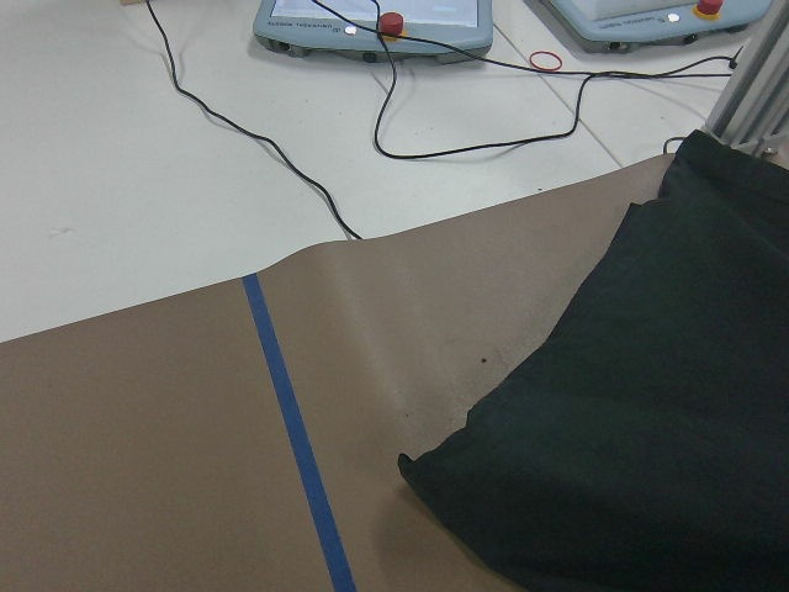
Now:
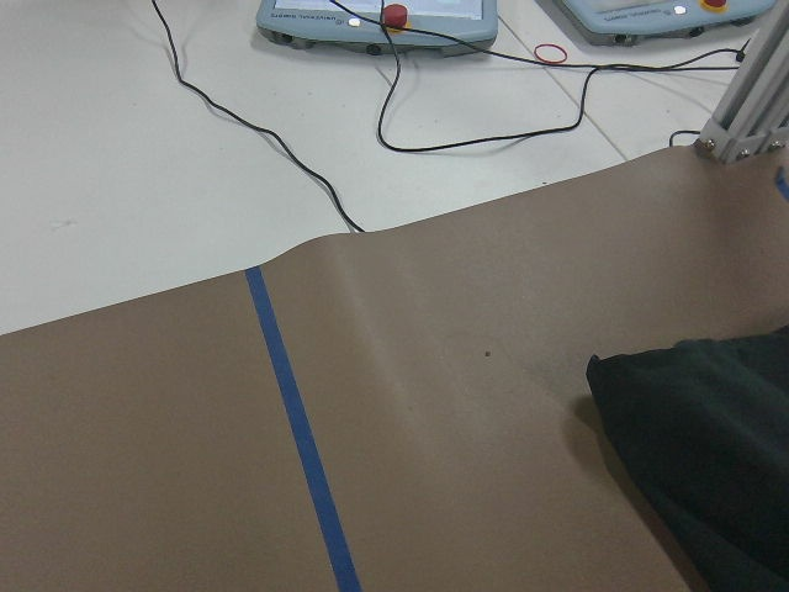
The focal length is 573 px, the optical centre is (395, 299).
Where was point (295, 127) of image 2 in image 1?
[292, 135]
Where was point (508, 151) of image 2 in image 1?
[504, 158]
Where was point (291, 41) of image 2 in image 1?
[288, 49]
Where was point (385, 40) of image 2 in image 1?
[381, 47]
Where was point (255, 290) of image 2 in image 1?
[252, 297]
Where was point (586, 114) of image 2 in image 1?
[581, 121]
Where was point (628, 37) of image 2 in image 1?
[622, 45]
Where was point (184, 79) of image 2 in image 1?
[181, 87]
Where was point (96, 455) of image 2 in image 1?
[93, 463]
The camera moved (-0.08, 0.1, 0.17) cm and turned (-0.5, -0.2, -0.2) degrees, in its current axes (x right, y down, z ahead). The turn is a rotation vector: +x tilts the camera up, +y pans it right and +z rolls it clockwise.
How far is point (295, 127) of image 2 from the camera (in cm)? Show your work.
In image 1: (292, 135)
Lens distortion: small
Without the rotation = (292, 135) rotated by (0.5, 0.2, 0.2) degrees = (294, 129)
Parallax in y = 129 - 127 = 2 px, too small to triangulate
Estimated depth ≈ 63.3 cm
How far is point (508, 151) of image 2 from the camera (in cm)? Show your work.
In image 1: (504, 158)
Lens distortion: small
Without the rotation = (504, 158) rotated by (0.5, 0.2, 0.2) degrees = (507, 153)
Parallax in y = 153 - 151 = 2 px, too small to triangulate
Estimated depth ≈ 61.9 cm
